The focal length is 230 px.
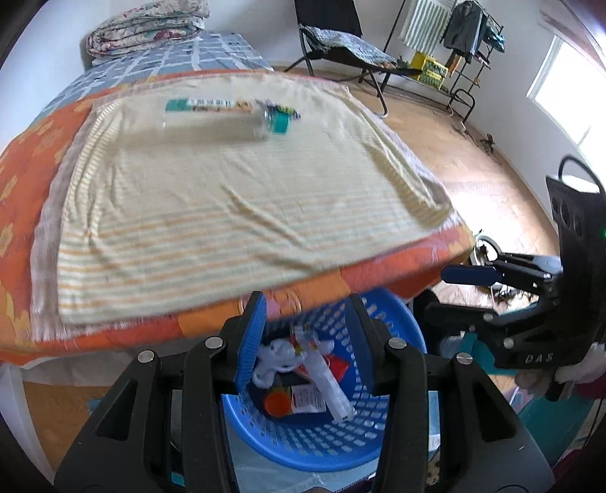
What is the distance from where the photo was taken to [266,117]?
0.916 feet

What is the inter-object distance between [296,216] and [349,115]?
30.7 cm

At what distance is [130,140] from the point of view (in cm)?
24.8

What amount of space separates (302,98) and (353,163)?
218mm

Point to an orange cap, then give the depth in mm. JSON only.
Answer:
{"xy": [278, 403], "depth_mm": 335}

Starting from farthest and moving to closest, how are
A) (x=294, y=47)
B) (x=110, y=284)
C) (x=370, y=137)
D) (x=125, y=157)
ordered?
(x=294, y=47) > (x=370, y=137) > (x=125, y=157) > (x=110, y=284)

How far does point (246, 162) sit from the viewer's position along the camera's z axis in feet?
0.89

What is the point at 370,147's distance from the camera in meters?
0.37

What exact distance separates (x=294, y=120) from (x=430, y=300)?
0.51 m

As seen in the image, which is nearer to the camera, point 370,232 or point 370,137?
point 370,232

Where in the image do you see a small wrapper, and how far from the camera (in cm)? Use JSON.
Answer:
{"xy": [282, 110], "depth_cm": 28.3}

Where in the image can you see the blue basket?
(360,437)

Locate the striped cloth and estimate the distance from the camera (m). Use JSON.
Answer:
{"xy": [227, 212], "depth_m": 0.225}

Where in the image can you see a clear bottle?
(224, 121)

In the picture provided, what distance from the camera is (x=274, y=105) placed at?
285 mm

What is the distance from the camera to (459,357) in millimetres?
61

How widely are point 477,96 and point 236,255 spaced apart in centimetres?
315.6

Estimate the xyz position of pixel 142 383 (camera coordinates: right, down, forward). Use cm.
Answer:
(-5.1, 4.5, 4.9)

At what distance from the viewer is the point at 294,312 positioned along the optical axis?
198 mm

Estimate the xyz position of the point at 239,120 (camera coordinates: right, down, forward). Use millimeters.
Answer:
(-101, -187, 323)

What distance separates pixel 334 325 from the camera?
0.40 metres

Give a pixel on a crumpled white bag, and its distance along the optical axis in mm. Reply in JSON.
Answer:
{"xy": [277, 353], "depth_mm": 355}

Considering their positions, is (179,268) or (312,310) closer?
(179,268)
